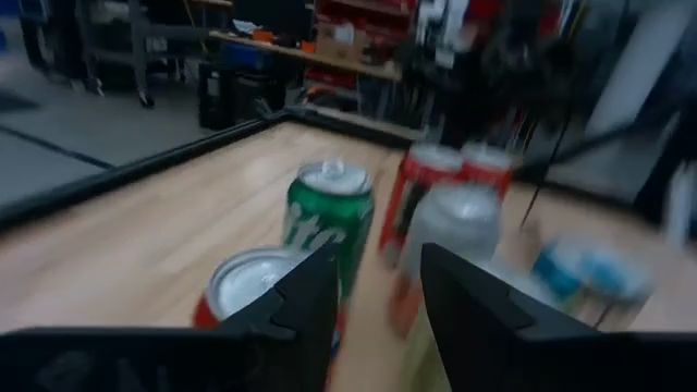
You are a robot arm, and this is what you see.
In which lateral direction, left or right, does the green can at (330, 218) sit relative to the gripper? left
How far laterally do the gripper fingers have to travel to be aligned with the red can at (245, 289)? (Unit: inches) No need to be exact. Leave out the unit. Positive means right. -2
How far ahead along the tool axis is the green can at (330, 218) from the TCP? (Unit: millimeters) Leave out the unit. 127
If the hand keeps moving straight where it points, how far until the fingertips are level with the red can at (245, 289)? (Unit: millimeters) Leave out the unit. 30
